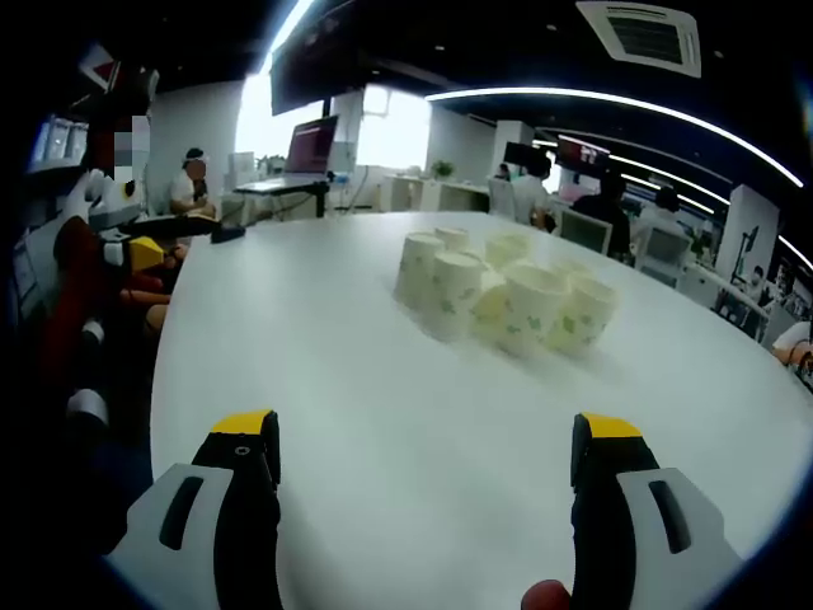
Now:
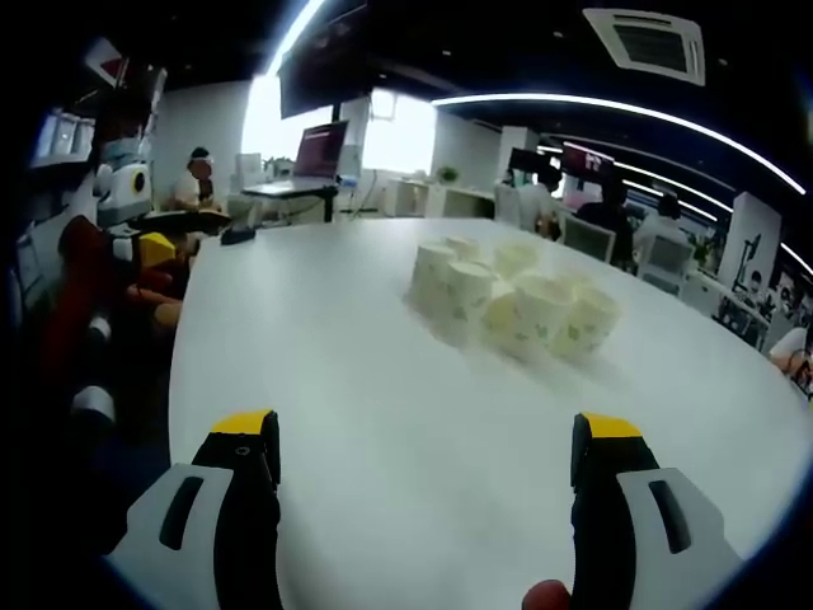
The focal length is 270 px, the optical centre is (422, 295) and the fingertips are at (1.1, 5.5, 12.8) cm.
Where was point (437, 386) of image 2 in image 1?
[424, 384]
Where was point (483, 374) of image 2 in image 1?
[475, 369]
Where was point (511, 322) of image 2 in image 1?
[502, 314]
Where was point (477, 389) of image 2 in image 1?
[466, 386]
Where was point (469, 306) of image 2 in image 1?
[456, 298]
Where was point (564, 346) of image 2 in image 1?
[559, 339]
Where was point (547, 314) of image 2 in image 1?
[540, 306]
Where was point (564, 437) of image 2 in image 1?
[563, 435]
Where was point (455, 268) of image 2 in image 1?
[441, 259]
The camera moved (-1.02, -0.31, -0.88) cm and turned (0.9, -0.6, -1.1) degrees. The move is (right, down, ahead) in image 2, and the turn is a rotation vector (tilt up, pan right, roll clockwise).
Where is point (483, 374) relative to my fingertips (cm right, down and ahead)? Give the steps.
Match in image 1: (475, 369)
Lens distortion: small
Corrected for the turn = (475, 369) rotated by (-0.9, 0.6, 1.1) degrees = (477, 375)
Shift in x = 477 − 483 = -6 px, too small to triangulate
Depth ≈ 26.0 cm
Right of the camera ≈ 6.1 cm
Down from the camera ≈ 8.0 cm
From the fingertips = (right, down, depth) − fingertips = (6.1, 8.0, 26.0) − (1.1, 5.5, 12.8) = (5.0, 2.5, 13.2) cm
Would the fingertips close on that exact spot? no
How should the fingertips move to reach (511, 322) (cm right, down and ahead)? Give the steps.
Match in image 1: (502, 314)
Lens distortion: small
Corrected for the turn = (502, 314) rotated by (-0.9, 0.6, 1.1) degrees = (505, 320)
Shift in x = 505 − 511 = -6 px, too small to triangulate
Depth ≈ 28.6 cm
Right of the camera ≈ 9.8 cm
Down from the camera ≈ 2.9 cm
From the fingertips = (right, down, depth) − fingertips = (9.8, 2.9, 28.6) − (1.1, 5.5, 12.8) = (8.7, -2.6, 15.8) cm
Would the fingertips close on that exact spot? no
